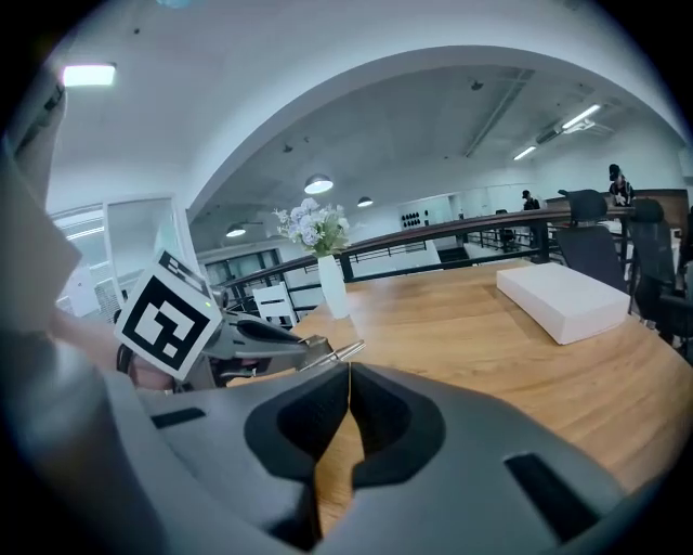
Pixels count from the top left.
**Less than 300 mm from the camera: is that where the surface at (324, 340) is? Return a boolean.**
true

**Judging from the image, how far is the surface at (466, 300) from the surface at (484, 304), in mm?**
58 mm

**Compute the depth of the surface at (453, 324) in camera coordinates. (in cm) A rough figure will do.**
35 cm

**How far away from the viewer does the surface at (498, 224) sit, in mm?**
684 mm

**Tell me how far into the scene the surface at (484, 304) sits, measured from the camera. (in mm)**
379 mm

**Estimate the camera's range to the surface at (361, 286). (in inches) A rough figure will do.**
34 in

